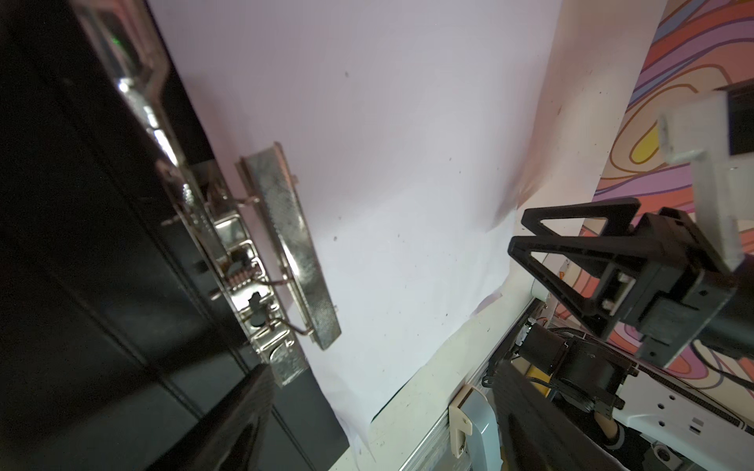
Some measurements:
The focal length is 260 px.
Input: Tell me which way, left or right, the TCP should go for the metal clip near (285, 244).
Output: left
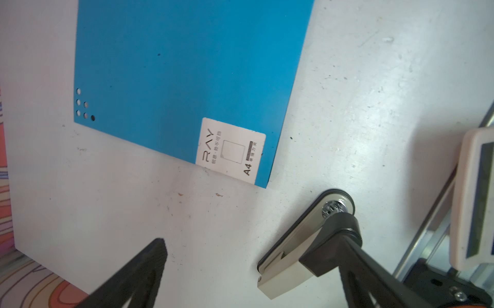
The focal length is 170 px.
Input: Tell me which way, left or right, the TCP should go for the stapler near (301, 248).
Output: right
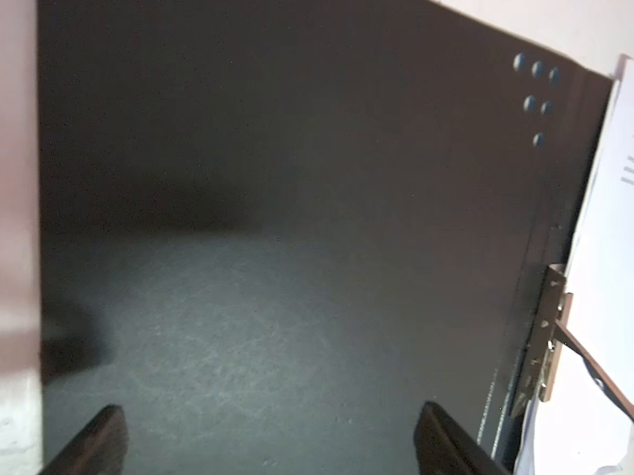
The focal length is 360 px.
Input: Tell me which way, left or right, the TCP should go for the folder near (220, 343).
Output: left
